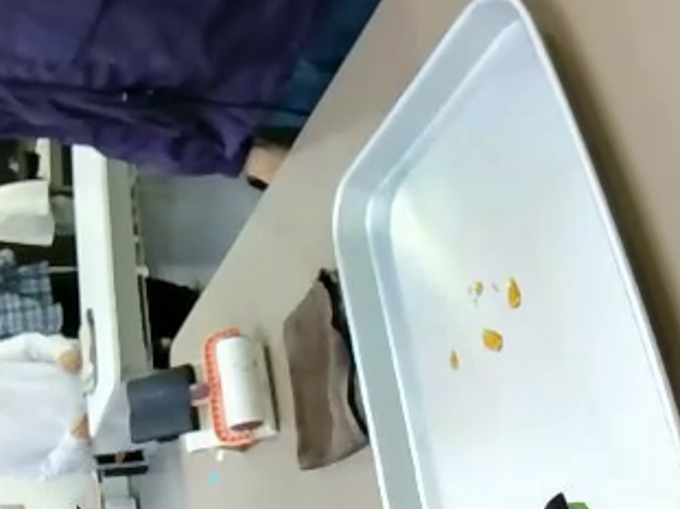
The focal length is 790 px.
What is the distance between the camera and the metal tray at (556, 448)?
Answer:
46cm
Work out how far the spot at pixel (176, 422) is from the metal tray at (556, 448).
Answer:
56cm
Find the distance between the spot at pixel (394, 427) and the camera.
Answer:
62cm
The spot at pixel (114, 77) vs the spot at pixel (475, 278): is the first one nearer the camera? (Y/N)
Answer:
N
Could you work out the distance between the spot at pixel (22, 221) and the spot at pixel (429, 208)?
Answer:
479cm
